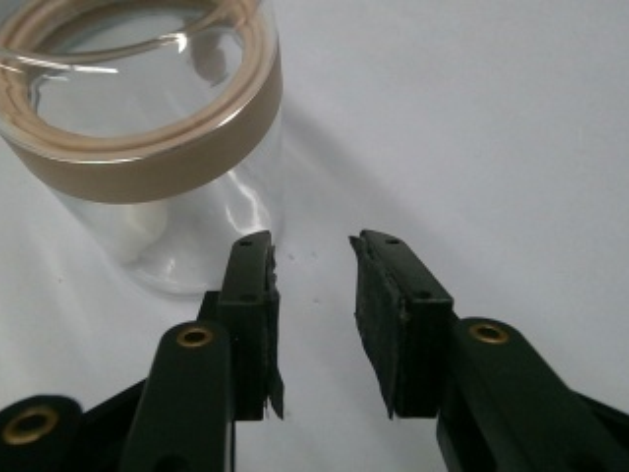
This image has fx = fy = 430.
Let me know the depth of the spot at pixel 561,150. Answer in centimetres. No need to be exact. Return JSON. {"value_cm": 22}
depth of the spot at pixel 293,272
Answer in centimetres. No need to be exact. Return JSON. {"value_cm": 18}
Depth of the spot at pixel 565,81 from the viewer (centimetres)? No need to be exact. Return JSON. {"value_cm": 24}
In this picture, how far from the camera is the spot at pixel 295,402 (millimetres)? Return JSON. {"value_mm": 156}
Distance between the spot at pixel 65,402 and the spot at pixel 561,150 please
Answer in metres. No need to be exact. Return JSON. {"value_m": 0.23}
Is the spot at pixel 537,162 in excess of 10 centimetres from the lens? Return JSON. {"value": true}
